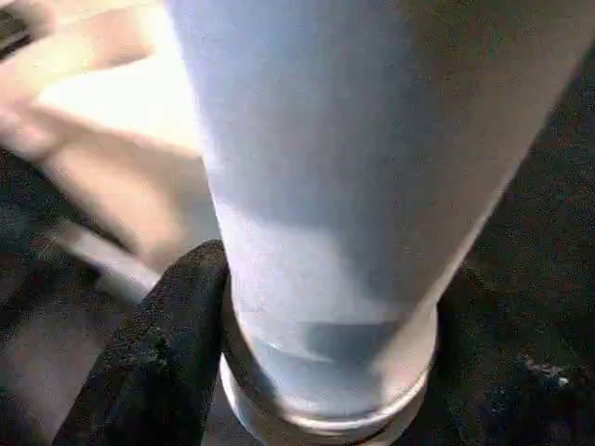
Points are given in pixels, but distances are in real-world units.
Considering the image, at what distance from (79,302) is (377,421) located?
0.15m

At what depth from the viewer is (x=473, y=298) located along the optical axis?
74 millimetres

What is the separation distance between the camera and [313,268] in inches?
2.10

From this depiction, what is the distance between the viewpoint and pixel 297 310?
62mm

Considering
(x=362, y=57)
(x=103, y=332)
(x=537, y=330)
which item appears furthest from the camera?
(x=103, y=332)

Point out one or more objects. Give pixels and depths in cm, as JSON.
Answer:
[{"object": "upright leg", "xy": [326, 186], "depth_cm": 4.3}]

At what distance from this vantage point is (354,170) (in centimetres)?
4.1

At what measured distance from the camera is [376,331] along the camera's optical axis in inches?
2.52

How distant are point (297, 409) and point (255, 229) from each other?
48 millimetres

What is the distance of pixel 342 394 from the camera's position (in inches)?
3.01

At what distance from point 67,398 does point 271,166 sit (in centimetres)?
15.6

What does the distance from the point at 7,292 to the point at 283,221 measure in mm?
193

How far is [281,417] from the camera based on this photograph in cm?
8.3

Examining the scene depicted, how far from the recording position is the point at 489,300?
0.238ft

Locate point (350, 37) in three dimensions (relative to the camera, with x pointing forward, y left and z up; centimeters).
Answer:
(3.3, -0.5, 1.7)

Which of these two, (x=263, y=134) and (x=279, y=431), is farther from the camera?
(x=279, y=431)

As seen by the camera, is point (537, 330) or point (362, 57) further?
point (537, 330)

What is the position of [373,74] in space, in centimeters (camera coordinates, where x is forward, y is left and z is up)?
(3.4, -0.7, 1.4)
